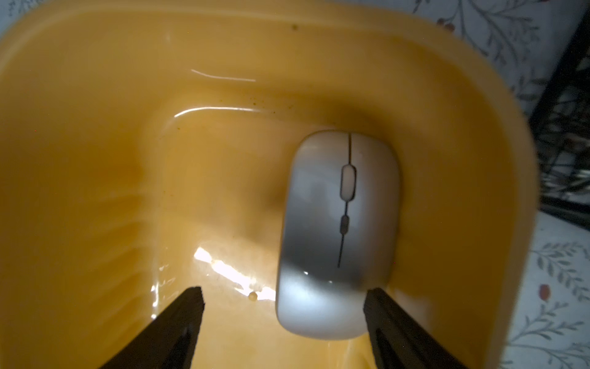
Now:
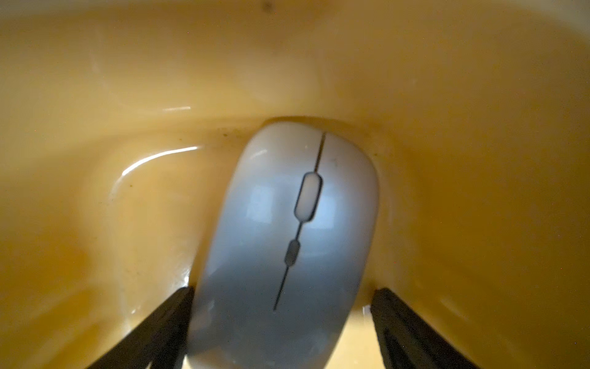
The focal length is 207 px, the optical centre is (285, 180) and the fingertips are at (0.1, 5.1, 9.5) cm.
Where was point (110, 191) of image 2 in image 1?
[162, 128]
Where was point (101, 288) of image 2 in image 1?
[145, 198]
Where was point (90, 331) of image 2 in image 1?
[130, 227]
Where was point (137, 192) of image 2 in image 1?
[182, 134]
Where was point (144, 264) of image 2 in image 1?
[177, 190]
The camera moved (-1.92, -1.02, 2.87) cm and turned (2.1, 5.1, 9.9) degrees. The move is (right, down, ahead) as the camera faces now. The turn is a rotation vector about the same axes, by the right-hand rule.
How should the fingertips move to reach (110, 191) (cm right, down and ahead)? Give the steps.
In image 1: (162, 128)
Lens distortion: small, but non-square pixels can throw off triangulation
Depth by eye ≈ 8.3 cm
Right of the camera = (x − centre x) × depth ÷ focal length = (110 − 285) × 8.3 ÷ 207 = -7.0 cm
Down from the camera = (y − centre y) × depth ÷ focal length = (191 − 180) × 8.3 ÷ 207 = 0.4 cm
Offset = (right, down, depth) − fingertips = (-7.0, 0.4, 8.3) − (0.1, 5.1, 9.5) = (-7.1, -4.7, -1.2) cm
Between the fingers? no
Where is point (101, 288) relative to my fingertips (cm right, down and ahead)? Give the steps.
In image 1: (145, 198)
Lens distortion: small, but non-square pixels can throw off triangulation
Depth by eye ≈ 8.8 cm
Right of the camera ≈ -7.8 cm
Down from the camera ≈ 4.3 cm
Offset = (right, down, depth) − fingertips = (-7.8, 4.3, 8.8) − (0.1, 5.1, 9.5) = (-7.9, -0.8, -0.7) cm
Between the fingers? no
